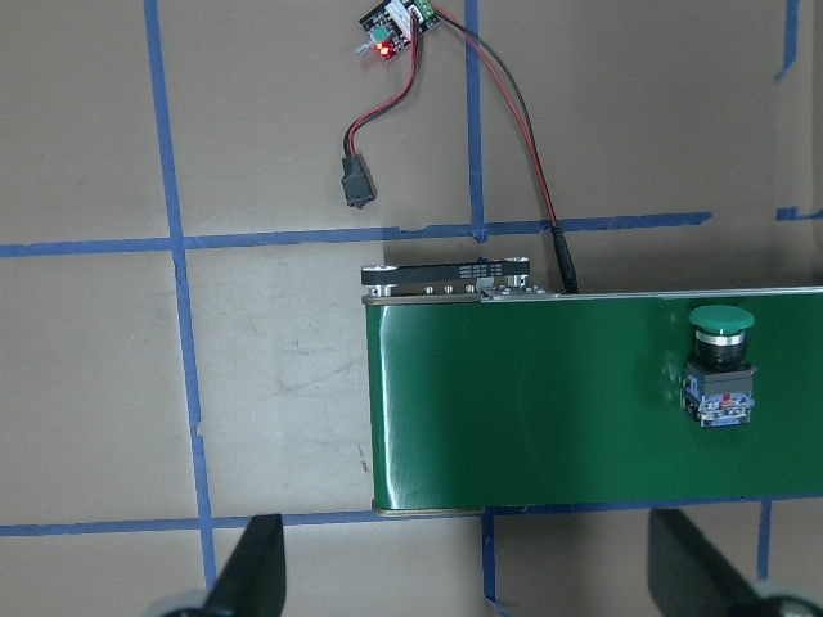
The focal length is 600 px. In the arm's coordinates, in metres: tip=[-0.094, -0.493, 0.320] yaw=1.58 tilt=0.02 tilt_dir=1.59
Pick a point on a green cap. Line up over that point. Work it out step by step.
Green cap: pixel (722, 320)
Going straight down, the gripper lands at: (429, 352)
Offset right in the picture ≈ 0.192 m
Offset up in the picture ≈ 0.021 m
Picture right, in the arm's axes = (cos(yaw), sin(yaw)) = (cos(1.58), sin(1.58)) = (-0.009, 1.000)
Picture up, in the arm's axes = (-sin(yaw), cos(yaw)) = (-1.000, -0.009)
Move = offset right * picture right + offset up * picture up = 0.192 * (-0.009, 1.000) + 0.021 * (-1.000, -0.009) = (-0.023, 0.192) m
Goal = tip + move = (-0.094, -0.493) + (-0.023, 0.192) = (-0.117, -0.301) m
Distance to move = sqrt((-0.023)^2 + 0.192^2) = 0.193 m
Lined up before moving (within 0.02 m)? 0.193 >= 0.02, so no
